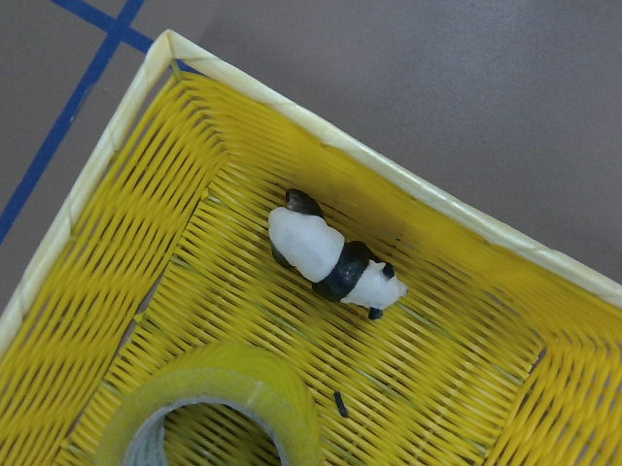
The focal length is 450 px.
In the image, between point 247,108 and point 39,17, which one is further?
point 39,17

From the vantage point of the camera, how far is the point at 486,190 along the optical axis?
0.27 meters

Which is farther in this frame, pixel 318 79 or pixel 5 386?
pixel 318 79

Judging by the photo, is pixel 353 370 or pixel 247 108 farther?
pixel 353 370

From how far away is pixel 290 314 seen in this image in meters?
0.27

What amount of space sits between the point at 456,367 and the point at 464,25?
0.667ft

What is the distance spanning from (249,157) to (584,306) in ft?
0.62

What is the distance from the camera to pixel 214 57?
21.3cm

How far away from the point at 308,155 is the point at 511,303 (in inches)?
5.46

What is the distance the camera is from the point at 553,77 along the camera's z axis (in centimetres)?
26.8

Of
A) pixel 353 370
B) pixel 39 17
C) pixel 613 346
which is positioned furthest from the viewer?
pixel 39 17

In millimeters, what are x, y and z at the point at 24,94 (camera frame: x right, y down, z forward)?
(-181, -87, 283)

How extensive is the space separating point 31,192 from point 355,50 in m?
0.22

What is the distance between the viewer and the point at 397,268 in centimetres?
26.2

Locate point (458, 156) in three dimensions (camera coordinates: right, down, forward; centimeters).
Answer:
(8.8, -4.5, 27.0)

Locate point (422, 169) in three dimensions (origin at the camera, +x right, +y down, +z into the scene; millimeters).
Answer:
(67, -37, 270)

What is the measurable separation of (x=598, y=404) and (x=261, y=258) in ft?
0.62

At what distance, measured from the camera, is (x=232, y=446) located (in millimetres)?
265

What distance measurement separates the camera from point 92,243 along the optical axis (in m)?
0.23

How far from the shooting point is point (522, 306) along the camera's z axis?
245 millimetres

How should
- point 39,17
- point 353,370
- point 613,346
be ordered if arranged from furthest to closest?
point 39,17 > point 353,370 > point 613,346

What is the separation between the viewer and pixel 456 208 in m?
0.20

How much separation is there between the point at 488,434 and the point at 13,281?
0.986 feet
